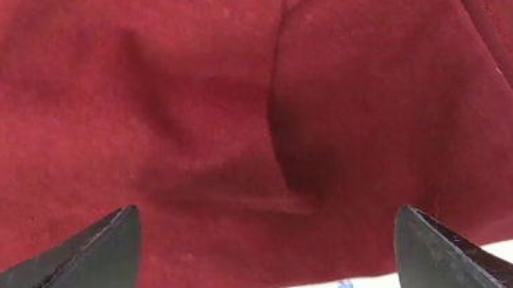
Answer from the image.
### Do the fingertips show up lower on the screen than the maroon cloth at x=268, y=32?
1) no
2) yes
2

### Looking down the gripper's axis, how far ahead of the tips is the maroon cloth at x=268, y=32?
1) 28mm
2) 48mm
2

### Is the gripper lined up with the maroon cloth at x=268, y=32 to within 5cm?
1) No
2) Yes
2

